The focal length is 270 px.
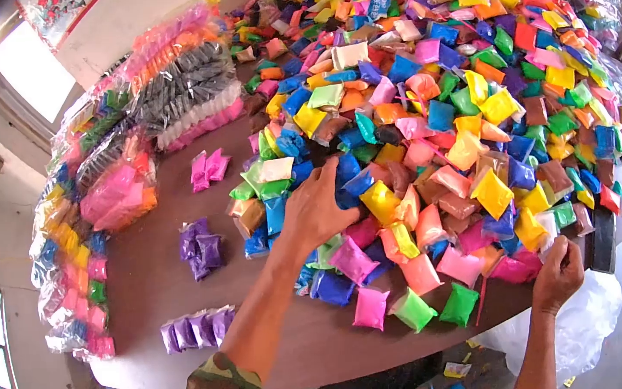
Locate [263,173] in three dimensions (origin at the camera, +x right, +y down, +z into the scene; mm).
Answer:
(-89, -38, 485)

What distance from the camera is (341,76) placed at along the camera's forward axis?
0.456m

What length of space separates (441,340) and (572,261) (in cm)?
24.3

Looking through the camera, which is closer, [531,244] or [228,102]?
[531,244]

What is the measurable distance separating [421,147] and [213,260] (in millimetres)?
438

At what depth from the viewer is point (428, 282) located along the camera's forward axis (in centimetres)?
35.5

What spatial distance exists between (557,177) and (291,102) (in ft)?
1.653

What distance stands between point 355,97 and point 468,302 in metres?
0.401

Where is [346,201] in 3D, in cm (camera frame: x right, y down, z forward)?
(5.7, 1.1, 42.9)

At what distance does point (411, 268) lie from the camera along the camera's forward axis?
1.225 ft

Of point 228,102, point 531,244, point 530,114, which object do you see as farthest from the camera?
point 228,102

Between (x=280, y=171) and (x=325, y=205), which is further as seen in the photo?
(x=280, y=171)

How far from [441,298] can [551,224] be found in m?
0.231

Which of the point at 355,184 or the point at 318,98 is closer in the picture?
the point at 355,184

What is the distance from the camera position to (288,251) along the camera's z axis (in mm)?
349

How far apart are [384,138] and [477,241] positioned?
223mm

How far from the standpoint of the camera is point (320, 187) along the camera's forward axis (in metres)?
0.391

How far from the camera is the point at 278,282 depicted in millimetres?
330

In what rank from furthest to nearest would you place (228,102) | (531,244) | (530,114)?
1. (228,102)
2. (530,114)
3. (531,244)

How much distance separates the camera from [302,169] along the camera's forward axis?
0.495m

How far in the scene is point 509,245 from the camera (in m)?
0.329

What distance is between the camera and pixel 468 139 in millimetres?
340

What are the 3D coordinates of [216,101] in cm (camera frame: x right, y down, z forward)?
(-23.8, -22.2, 59.4)
